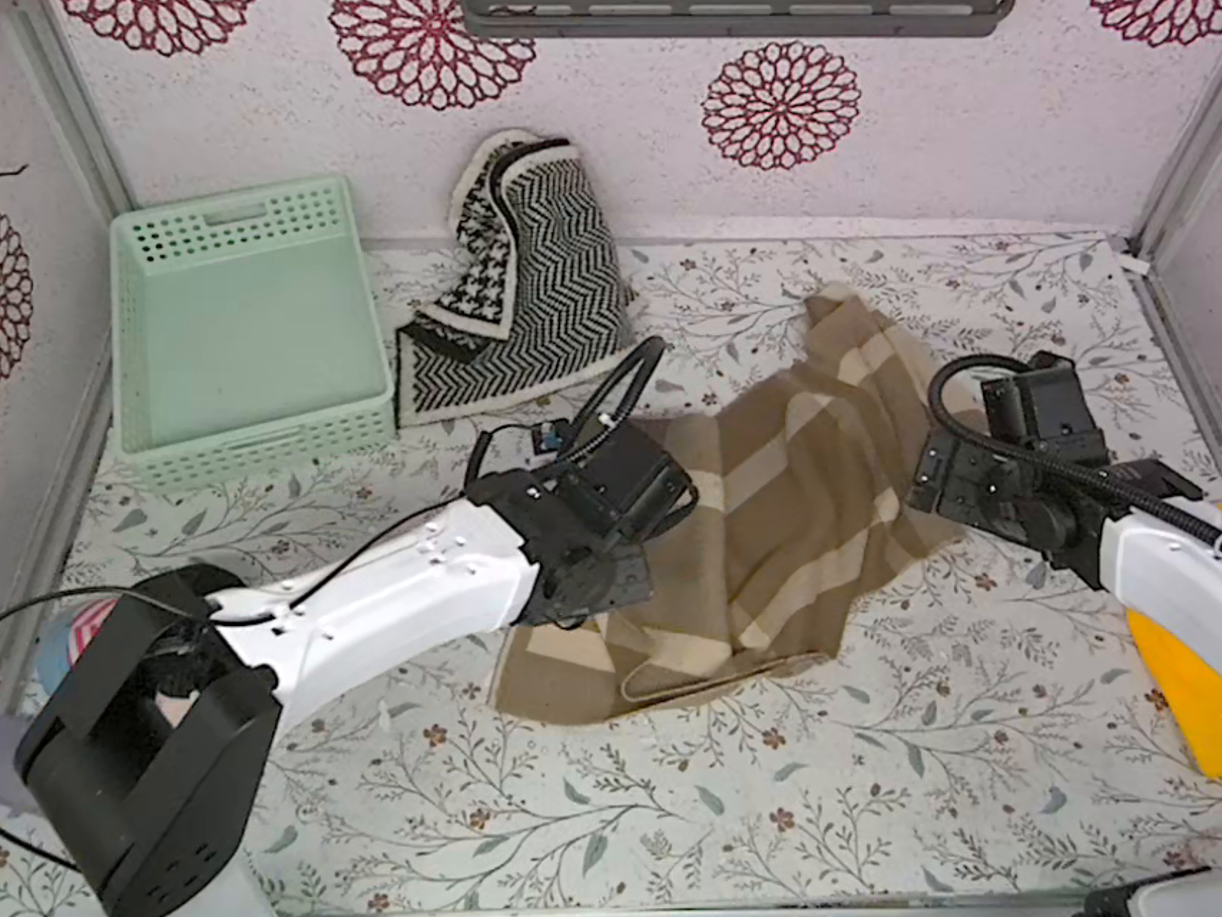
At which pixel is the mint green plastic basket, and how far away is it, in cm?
(265, 281), 123.1 cm
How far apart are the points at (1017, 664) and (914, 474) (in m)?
0.216
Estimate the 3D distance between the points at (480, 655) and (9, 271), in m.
0.583
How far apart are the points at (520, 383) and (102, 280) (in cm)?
44.7
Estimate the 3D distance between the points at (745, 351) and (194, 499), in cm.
57.9
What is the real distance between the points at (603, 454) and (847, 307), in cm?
53.8
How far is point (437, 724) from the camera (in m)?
0.887
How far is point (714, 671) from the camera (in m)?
0.891
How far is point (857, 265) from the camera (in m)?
1.231
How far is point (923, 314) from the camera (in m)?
1.177
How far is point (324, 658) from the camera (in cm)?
48.8
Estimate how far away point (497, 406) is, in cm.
108.5
